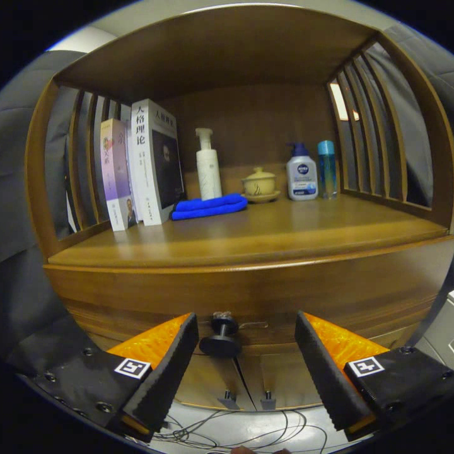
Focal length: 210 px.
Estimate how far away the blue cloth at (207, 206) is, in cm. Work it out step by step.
Actual size ~ 12.8 cm
Endpoints: (174, 211), (247, 201)
Apparent size = sqrt((247 - 174)**2 + (211 - 201)**2) = 74 px
Depth = focal length * actual size / apparent size = 210 * 12.8 / 74 = 36.3 cm
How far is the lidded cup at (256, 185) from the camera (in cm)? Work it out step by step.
Actual size ~ 6.7 cm
Endpoints: (243, 187), (276, 183)
Apparent size = sqrt((276 - 243)**2 + (187 - 183)**2) = 33 px
Depth = focal length * actual size / apparent size = 210 * 6.7 / 33 = 42.6 cm
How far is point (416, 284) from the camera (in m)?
0.170
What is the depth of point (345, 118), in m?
0.376
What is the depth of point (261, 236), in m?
0.218
